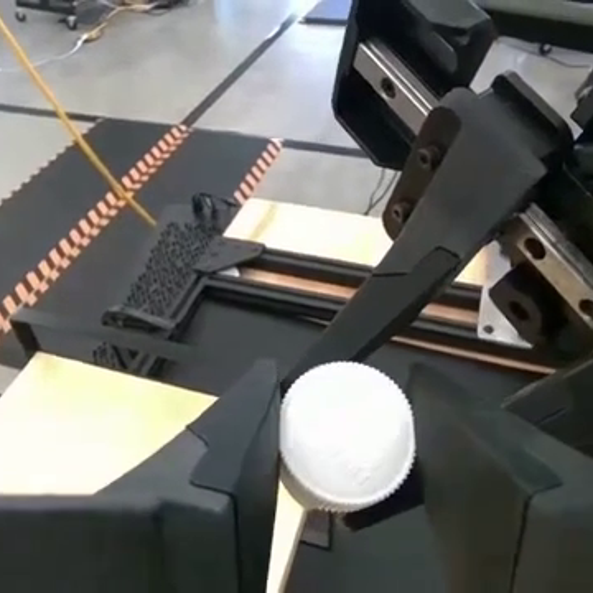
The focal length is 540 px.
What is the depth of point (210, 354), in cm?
51.8
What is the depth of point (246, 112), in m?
2.649
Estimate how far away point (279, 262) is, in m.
0.582
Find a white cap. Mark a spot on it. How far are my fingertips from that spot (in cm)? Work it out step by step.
Where the fingertips would meet: at (346, 395), depth ≈ 11.0 cm
White cap: at (346, 422), depth ≈ 9.5 cm
Ahead = object depth − fingertip depth = 9.5 − 11.0 = -1.5 cm
Right of the fingertips ≈ -0.1 cm
Down from the fingertips ≈ 0.2 cm
Straight-line distance = √(ahead² + right² + down²) = √((-1.5)² + (-0.1)² + 0.2²) = 1.5 cm
